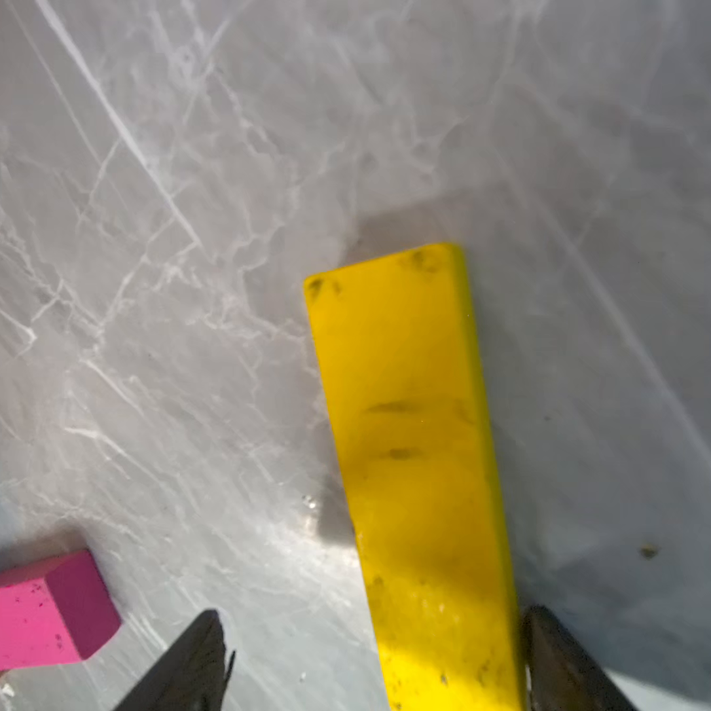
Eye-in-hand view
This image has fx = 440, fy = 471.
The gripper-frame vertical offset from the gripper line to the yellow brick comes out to 36 millimeters up.
